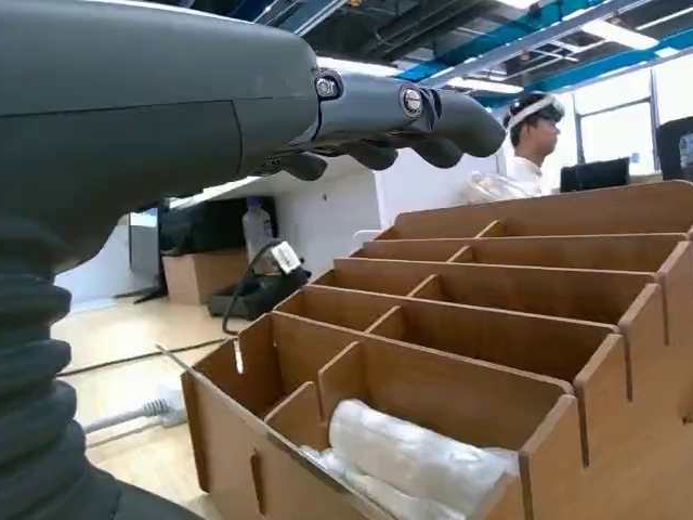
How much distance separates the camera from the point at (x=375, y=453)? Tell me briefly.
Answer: The point at (x=375, y=453) lies at roughly 158 millimetres from the camera.
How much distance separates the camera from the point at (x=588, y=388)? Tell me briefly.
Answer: The point at (x=588, y=388) lies at roughly 114 millimetres from the camera.
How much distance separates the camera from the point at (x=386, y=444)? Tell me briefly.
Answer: The point at (x=386, y=444) lies at roughly 154 millimetres from the camera.
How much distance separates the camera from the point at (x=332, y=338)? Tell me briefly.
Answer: The point at (x=332, y=338) lies at roughly 218 millimetres from the camera.
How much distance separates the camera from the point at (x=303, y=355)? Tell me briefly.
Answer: The point at (x=303, y=355) lies at roughly 249 millimetres from the camera.
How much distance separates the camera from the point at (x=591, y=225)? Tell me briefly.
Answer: The point at (x=591, y=225) lies at roughly 204 millimetres from the camera.
